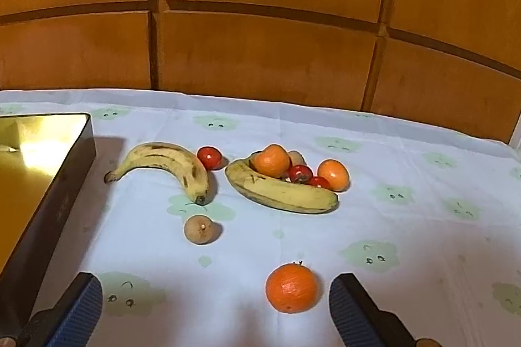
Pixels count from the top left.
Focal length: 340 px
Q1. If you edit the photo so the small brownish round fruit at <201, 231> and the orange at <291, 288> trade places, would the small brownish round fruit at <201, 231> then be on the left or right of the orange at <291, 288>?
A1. right

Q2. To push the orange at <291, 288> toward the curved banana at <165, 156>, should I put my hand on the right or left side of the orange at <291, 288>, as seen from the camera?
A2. right

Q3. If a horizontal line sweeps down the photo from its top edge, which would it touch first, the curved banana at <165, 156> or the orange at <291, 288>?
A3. the curved banana

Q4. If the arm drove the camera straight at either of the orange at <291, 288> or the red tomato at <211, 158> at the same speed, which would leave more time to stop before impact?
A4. the red tomato

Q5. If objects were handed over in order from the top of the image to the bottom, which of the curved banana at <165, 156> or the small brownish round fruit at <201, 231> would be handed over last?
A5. the small brownish round fruit

